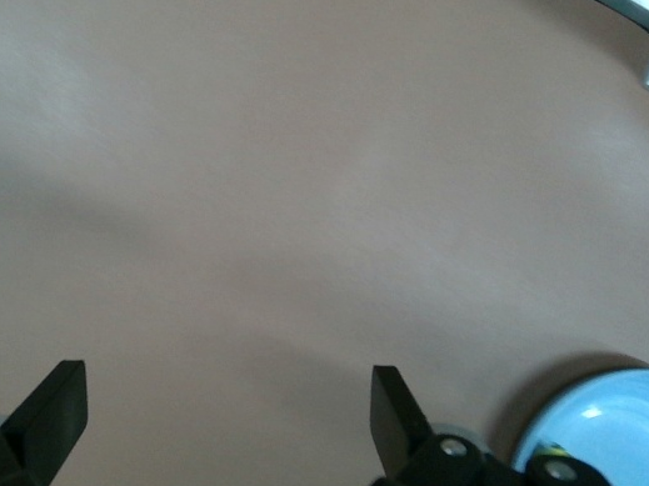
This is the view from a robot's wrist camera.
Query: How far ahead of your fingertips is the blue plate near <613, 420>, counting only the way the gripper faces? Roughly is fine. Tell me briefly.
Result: About 0.20 m along the axis.
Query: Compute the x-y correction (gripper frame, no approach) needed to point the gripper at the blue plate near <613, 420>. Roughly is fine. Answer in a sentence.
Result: It's 0.29 m to the right and 0.12 m down.
